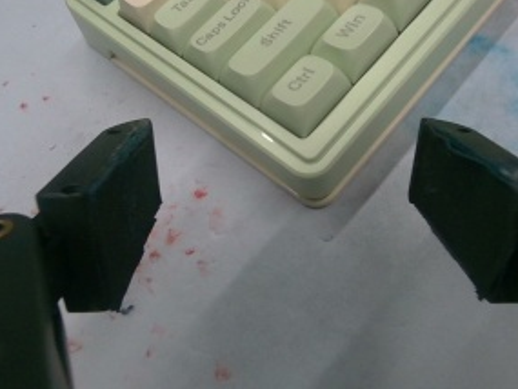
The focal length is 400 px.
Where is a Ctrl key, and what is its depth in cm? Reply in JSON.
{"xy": [315, 84], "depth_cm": 11.2}
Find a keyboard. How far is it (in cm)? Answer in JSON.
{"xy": [293, 48], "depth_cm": 12.1}
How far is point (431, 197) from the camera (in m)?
0.097
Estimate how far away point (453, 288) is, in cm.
10.7
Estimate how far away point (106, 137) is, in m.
0.096
